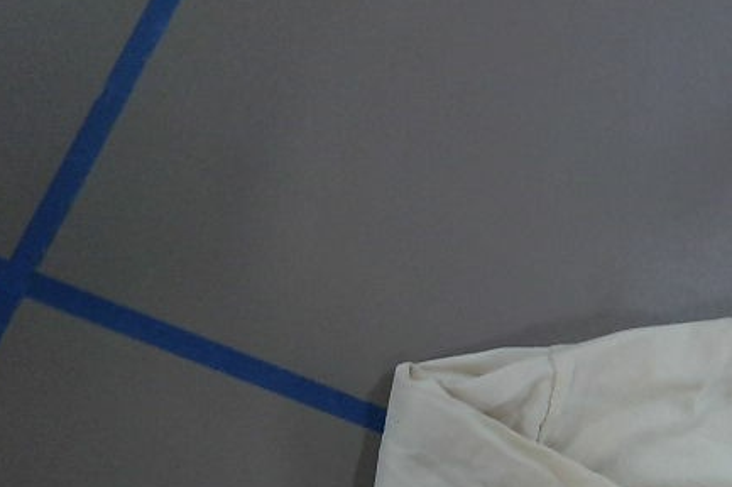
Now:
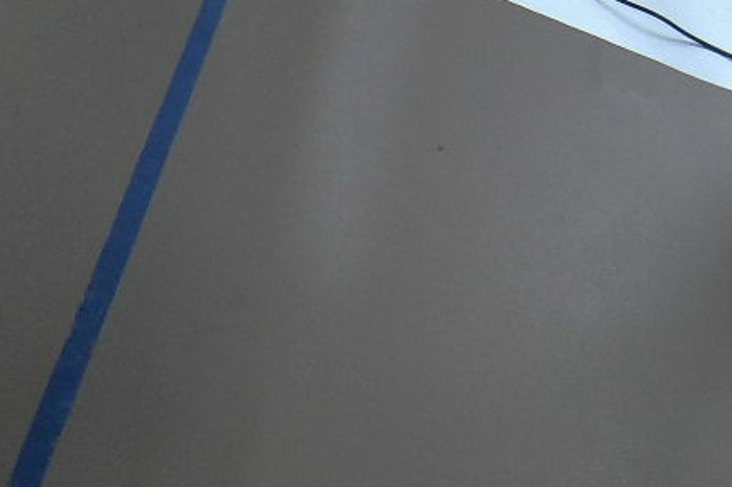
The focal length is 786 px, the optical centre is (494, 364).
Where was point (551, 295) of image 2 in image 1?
[614, 29]
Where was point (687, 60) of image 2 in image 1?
out of view
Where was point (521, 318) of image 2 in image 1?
[579, 45]
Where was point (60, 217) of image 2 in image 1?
out of view
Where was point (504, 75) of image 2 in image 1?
out of view
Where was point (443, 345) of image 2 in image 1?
[497, 53]
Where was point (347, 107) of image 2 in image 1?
out of view
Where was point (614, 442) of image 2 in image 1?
[647, 179]
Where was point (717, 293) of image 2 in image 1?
out of view
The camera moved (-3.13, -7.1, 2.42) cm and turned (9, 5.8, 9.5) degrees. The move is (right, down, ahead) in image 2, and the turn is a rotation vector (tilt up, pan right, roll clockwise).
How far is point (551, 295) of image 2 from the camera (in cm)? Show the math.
Match in image 1: (614, 29)
Lens distortion: small
Without the rotation = (614, 29) rotated by (-9, -5.8, -9.5) degrees = (486, 160)
Disparity in y = 160 - 295 = -135 px
Pixels from centre = 160 - 364 = -204 px
Depth = (focal length × move down - pixels from centre × move ahead) / disparity = (786 × (-7.1) - (-204) × 2.42) / (-135) = (-5580.6 - (-493.68)) / (-135) = -5086.92 / (-135) = 37.7 cm
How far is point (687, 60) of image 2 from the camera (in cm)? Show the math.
Match in image 1: out of view, so can't triangulate
Depth by eye ≈ 64.6 cm
